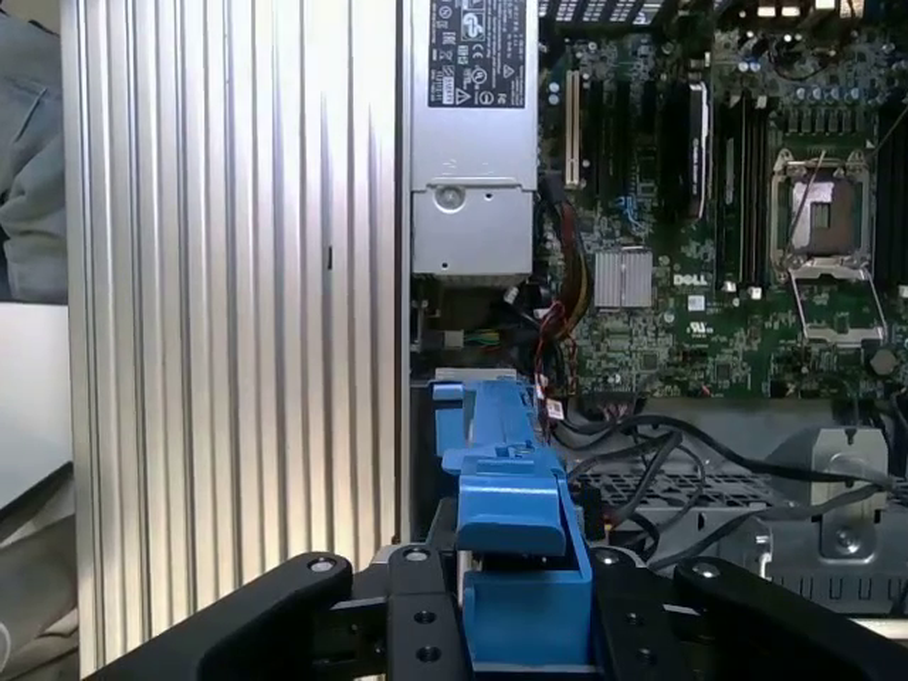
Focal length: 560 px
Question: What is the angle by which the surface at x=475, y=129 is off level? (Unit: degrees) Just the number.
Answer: 1

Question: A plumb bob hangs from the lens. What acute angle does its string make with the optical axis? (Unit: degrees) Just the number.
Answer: 1

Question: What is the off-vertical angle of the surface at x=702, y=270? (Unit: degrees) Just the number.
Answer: 88

